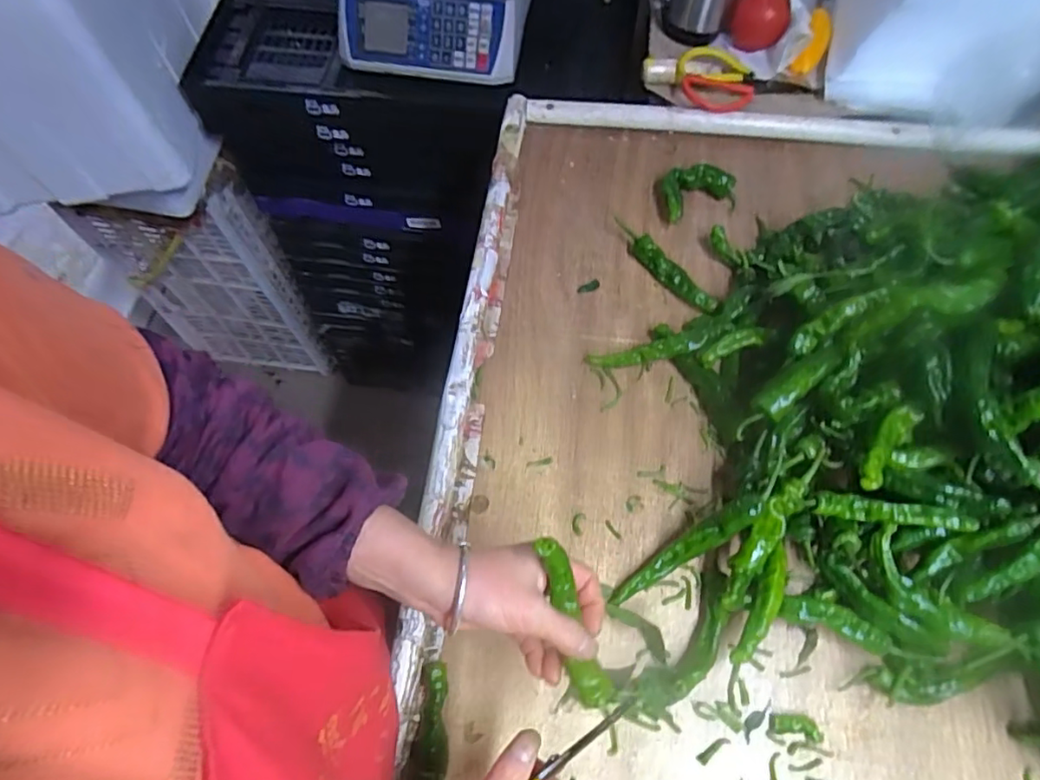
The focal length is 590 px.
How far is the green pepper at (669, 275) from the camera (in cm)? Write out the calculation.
Edge pixels: (621, 227), (712, 313)
True size ~ 13.5 cm
Size in pixels = sqrt((712 - 621)**2 + (313 - 227)**2) = 125 px
Depth = focal length * true size / size in pixels = 590 * 13.5 / 125 = 63.7 cm
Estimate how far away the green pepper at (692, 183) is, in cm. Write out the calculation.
Edge pixels: (656, 203), (735, 178)
True size ~ 9.4 cm
Size in pixels = sqrt((735 - 656)**2 + (203 - 178)**2) = 83 px
Depth = focal length * true size / size in pixels = 590 * 9.4 / 83 = 66.8 cm
